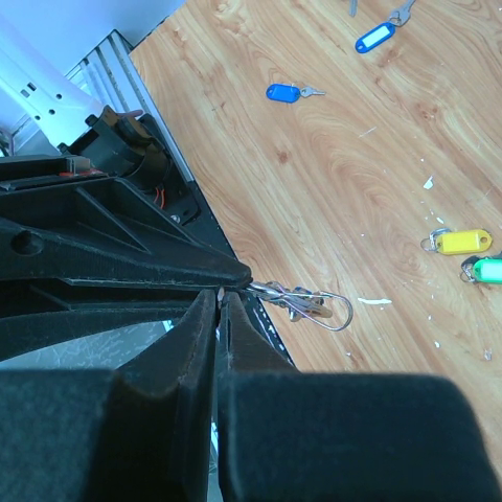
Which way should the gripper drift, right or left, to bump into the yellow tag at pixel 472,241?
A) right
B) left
A
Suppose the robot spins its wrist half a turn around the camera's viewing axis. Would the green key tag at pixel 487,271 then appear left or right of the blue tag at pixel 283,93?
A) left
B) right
A
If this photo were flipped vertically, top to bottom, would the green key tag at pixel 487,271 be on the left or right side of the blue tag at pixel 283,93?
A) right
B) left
A
